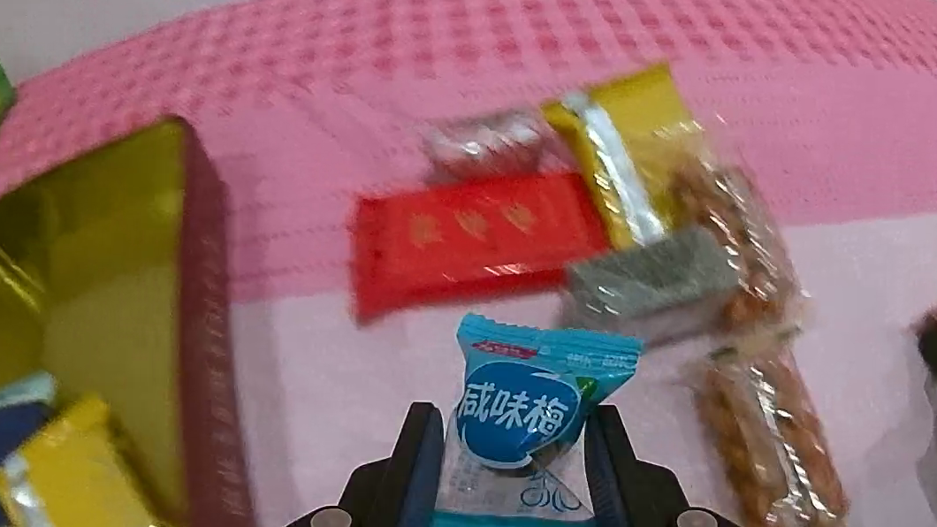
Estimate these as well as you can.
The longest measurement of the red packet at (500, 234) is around 103 mm.
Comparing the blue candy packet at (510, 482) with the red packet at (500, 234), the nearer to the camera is the blue candy packet.
